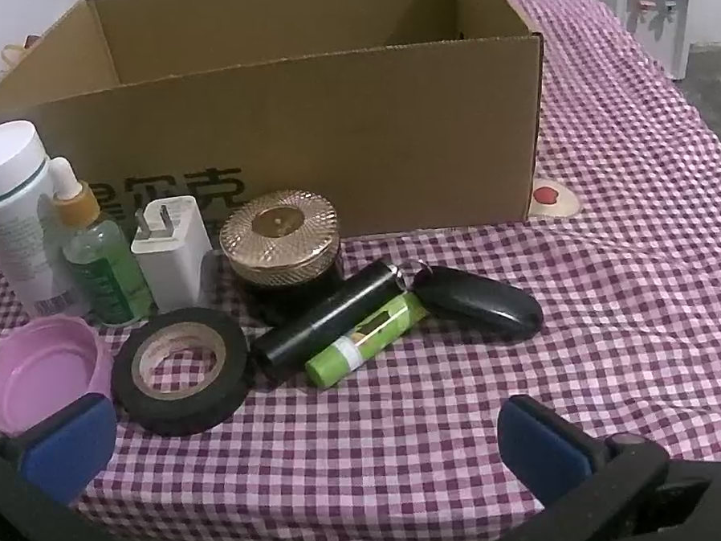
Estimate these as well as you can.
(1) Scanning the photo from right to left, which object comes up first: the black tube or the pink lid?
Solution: the black tube
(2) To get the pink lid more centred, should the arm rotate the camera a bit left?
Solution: yes
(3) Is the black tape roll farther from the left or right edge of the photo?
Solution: right
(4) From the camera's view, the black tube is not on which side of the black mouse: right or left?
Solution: right
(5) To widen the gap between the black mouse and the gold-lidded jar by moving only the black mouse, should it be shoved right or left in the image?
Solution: right
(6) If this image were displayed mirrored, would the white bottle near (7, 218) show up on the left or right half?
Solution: right
